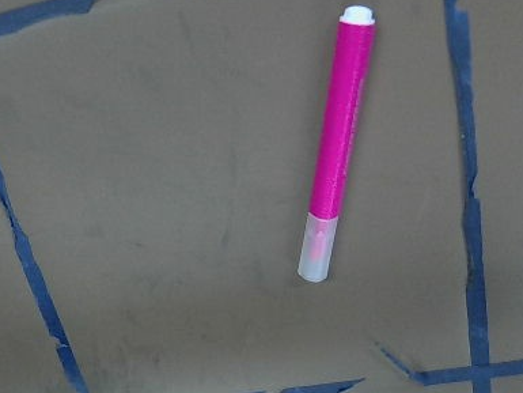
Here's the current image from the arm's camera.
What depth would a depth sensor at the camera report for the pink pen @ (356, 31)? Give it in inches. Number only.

10.7

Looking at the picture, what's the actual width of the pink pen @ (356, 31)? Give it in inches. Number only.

0.6

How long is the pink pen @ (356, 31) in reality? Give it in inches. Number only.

5.3

